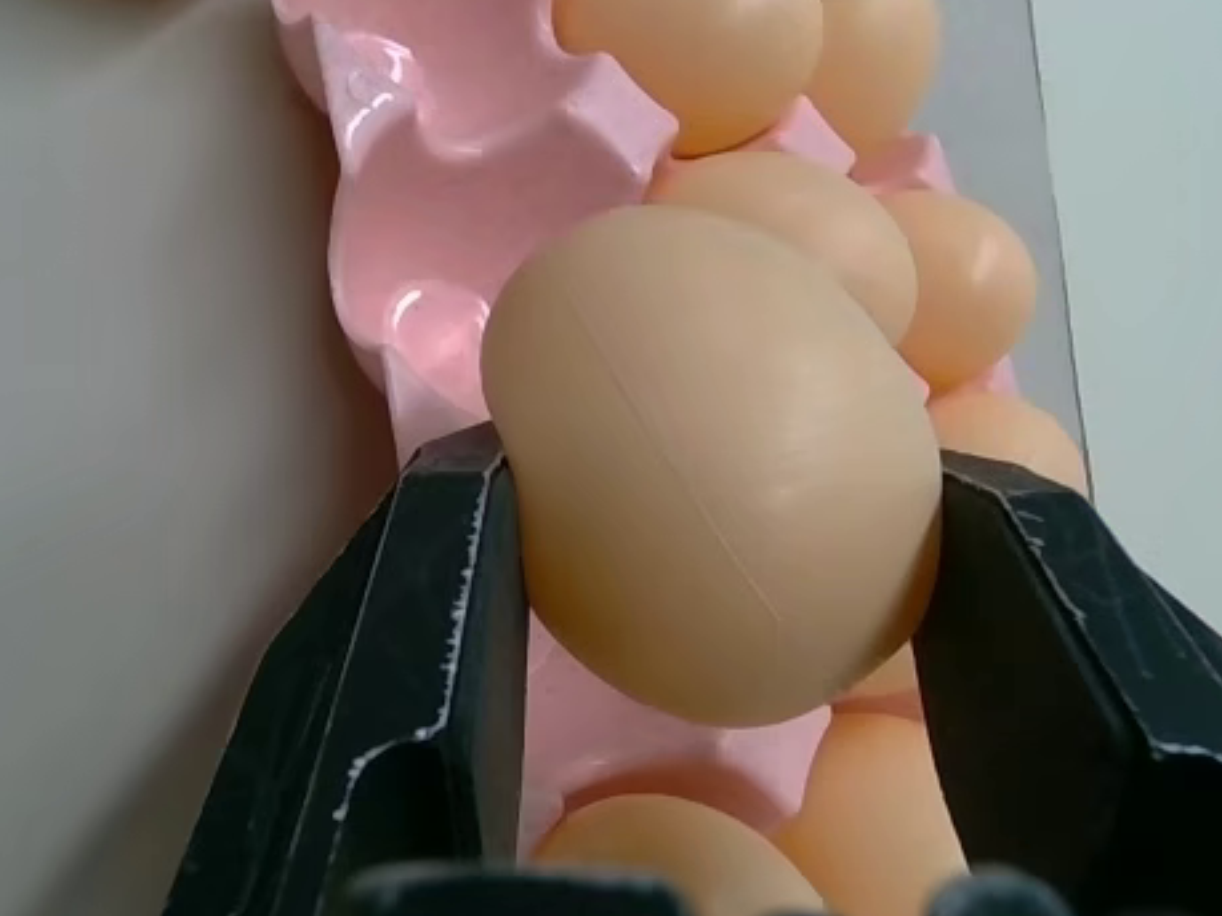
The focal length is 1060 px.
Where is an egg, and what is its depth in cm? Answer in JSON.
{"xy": [720, 440], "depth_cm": 8.1}
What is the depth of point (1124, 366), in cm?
30.6
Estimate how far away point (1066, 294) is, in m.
0.297
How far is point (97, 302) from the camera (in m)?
0.134
